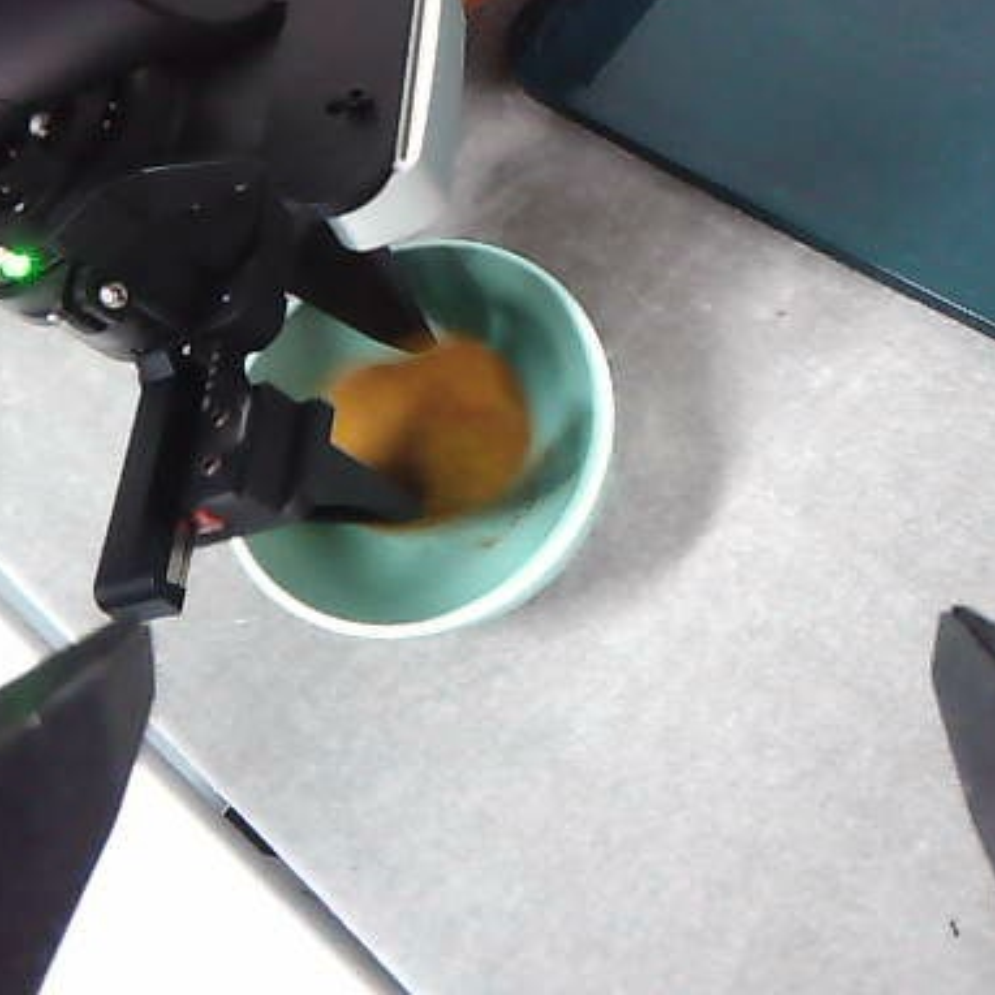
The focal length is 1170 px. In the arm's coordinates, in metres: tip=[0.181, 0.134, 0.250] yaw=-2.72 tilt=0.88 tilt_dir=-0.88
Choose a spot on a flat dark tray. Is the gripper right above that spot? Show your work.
Flat dark tray: at (941, 69)
Going straight down, the gripper lands at: (789, 841)
Error right in the picture ≈ 0.071 m
Error up in the picture ≈ 0.238 m
Picture right, in the arm's axes = (cos(yaw), sin(yaw)) = (cos(-2.72), sin(-2.72)) = (-0.912, -0.409)
Picture up, in the arm's axes = (-sin(yaw), cos(yaw)) = (0.409, -0.912)
Move = error right · picture right + error up · picture up = 0.071 · (-0.912, -0.409) + 0.238 · (0.409, -0.912) = (0.033, -0.246) m
New position = tip + move = (0.181, 0.134) + (0.033, -0.246) = (0.214, -0.112) m
Length of the move = √(0.033² + (-0.246)²) = 0.248 m
Lined up (within 0.02 m)? 0.248 ≥ 0.02, so no
